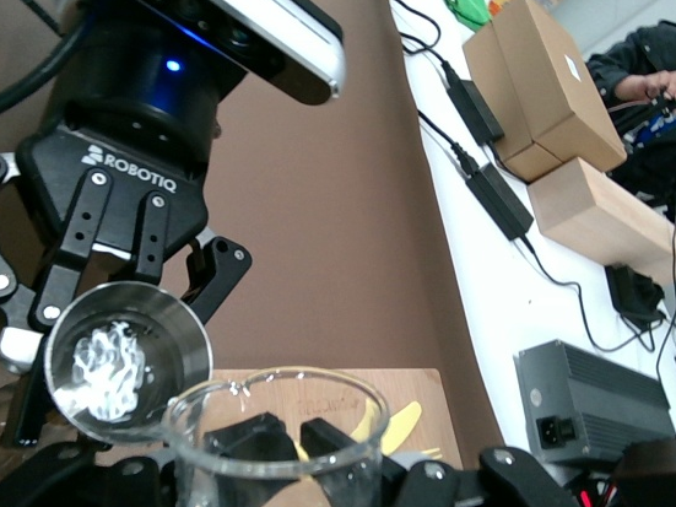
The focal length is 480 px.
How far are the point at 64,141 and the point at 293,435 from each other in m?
0.138

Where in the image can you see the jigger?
(125, 368)

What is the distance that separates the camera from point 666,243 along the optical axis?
82.6 cm

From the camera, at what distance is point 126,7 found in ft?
0.591

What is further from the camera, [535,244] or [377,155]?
[535,244]

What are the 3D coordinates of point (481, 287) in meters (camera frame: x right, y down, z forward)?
(0.169, 0.041, 0.563)

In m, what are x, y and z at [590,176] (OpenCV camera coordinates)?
(0.381, -0.117, 0.717)

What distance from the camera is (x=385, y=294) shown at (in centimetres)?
44.6

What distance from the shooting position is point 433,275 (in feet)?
1.662

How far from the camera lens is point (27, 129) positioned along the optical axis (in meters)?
0.297

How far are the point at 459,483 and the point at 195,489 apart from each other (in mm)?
57

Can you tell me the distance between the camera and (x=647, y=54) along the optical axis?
44.80 inches

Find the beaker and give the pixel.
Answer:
(272,447)

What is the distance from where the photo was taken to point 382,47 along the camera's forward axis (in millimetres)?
660

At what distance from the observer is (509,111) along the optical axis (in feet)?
2.453

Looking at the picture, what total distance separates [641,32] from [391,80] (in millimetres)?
914

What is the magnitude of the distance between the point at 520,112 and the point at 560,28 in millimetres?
249

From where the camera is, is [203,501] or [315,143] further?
[315,143]

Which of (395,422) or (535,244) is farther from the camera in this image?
(535,244)
